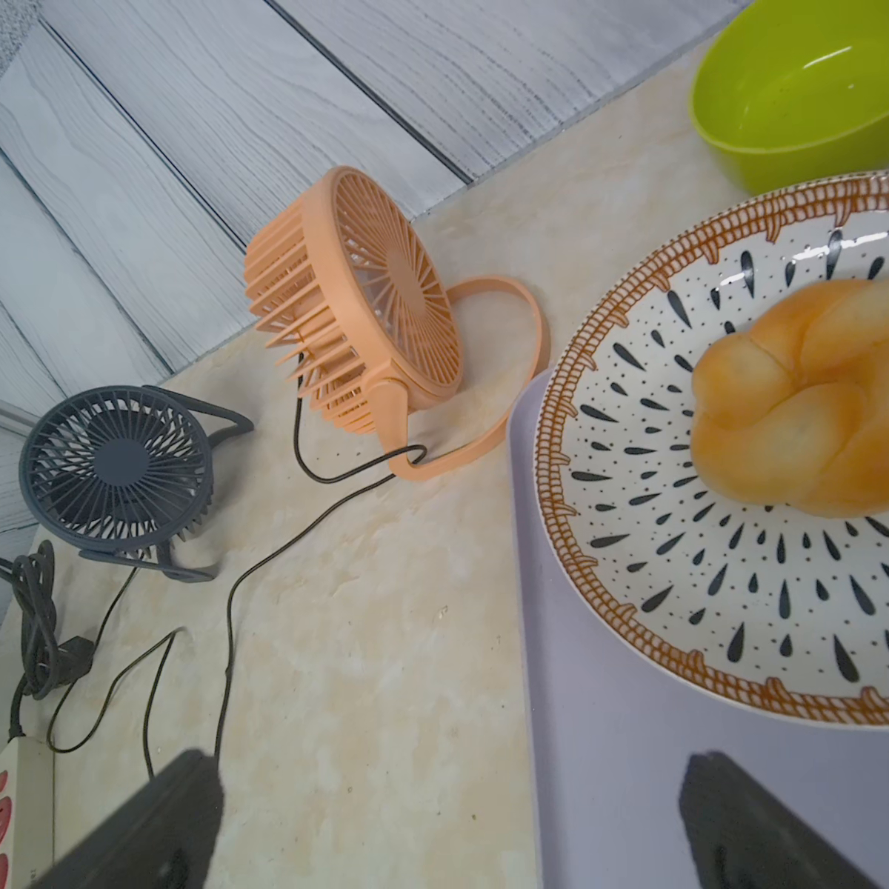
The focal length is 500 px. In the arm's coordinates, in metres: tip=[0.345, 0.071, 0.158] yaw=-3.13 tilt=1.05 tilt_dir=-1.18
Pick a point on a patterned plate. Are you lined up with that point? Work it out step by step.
Patterned plate: at (595, 578)
Where the gripper would land if lowered straight down: (646, 757)
Error right in the image ≈ -0.003 m
Error up in the image ≈ 0.061 m
Image right, in the arm's axes = (cos(yaw), sin(yaw)) = (cos(-3.13), sin(-3.13)) = (-1.000, -0.012)
Image up, in the arm's axes = (-sin(yaw), cos(yaw)) = (0.012, -1.000)
Move = error right · image right + error up · image up = -0.003 · (-1.000, -0.012) + 0.061 · (0.012, -1.000) = (0.004, -0.061) m
Goal = tip + move = (0.345, 0.071) + (0.004, -0.061) = (0.349, 0.010) m
Distance to move = √(0.004² + (-0.061)²) = 0.061 m
Lined up (within 0.02 m)? 0.061 ≥ 0.02, so no
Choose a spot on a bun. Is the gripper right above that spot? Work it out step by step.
Bun: at (848, 392)
Where the gripper would land if lowered straight down: (646, 757)
Error right in the image ≈ 0.095 m
Error up in the image ≈ 0.104 m
Image right, in the arm's axes = (cos(yaw), sin(yaw)) = (cos(-3.13), sin(-3.13)) = (-1.000, -0.012)
Image up, in the arm's axes = (-sin(yaw), cos(yaw)) = (0.012, -1.000)
Move = error right · image right + error up · image up = 0.095 · (-1.000, -0.012) + 0.104 · (0.012, -1.000) = (-0.094, -0.105) m
Goal = tip + move = (0.345, 0.071) + (-0.094, -0.105) = (0.251, -0.034) m
Distance to move = √((-0.094)² + (-0.105)²) = 0.141 m
Lined up (within 0.02 m)? 0.141 ≥ 0.02, so no
